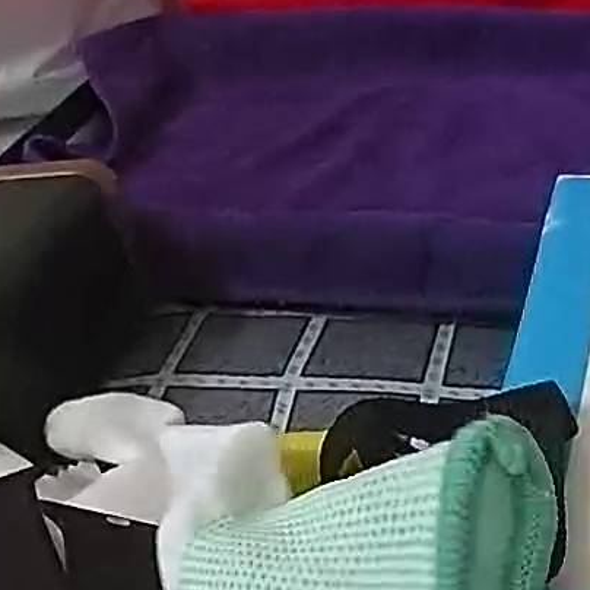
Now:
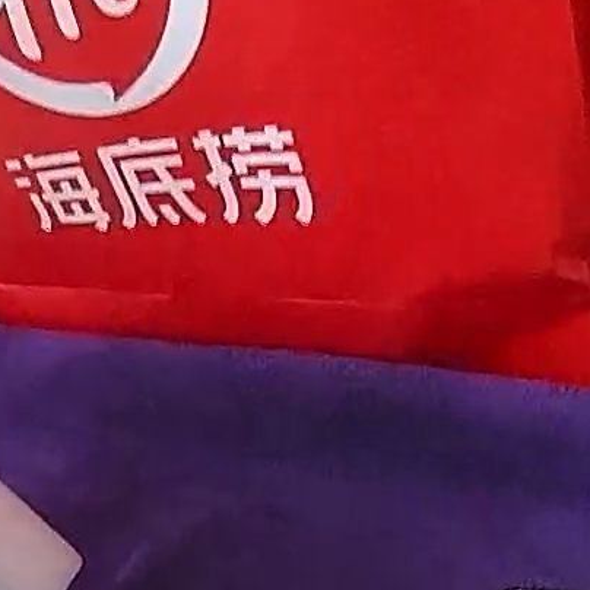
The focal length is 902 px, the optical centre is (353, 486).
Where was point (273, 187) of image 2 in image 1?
out of view
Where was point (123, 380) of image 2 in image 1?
[321, 24]
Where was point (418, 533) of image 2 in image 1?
[513, 81]
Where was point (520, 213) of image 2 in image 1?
out of view
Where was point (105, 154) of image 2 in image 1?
out of view
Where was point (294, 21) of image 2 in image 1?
out of view
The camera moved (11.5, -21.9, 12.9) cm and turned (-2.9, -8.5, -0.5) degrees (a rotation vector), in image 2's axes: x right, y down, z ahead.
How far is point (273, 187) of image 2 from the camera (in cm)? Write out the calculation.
In image 1: out of view, so can't triangulate
Estimated depth: about 20.7 cm
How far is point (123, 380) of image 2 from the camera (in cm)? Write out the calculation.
In image 1: (321, 24)
Lens distortion: too large to triangulate
Estimated depth: about 26.5 cm
